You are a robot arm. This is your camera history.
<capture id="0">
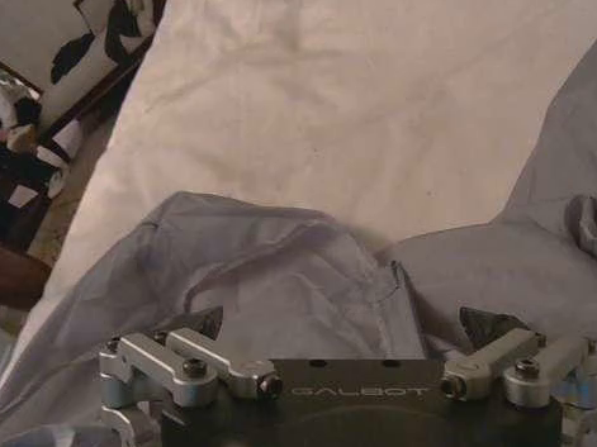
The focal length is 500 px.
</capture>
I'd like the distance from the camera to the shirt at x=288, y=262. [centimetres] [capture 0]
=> 37.6 centimetres
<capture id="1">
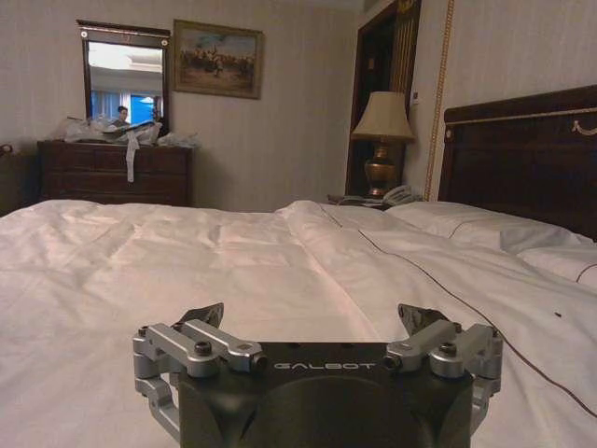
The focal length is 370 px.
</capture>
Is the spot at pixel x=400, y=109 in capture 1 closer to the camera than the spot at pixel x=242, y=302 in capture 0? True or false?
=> false
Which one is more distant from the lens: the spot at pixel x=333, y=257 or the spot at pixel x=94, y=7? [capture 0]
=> the spot at pixel x=94, y=7
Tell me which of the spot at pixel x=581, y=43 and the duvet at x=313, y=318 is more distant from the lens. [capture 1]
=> the spot at pixel x=581, y=43
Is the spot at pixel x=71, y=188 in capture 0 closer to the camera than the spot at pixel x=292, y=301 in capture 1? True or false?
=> false
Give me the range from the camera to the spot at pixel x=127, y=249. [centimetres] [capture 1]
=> 102.9 centimetres
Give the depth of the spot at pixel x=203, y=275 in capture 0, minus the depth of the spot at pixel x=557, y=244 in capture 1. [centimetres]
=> -88.1 centimetres
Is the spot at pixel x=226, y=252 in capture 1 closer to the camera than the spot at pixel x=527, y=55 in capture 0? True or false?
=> false
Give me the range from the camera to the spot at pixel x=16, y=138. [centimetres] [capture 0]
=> 317.3 centimetres
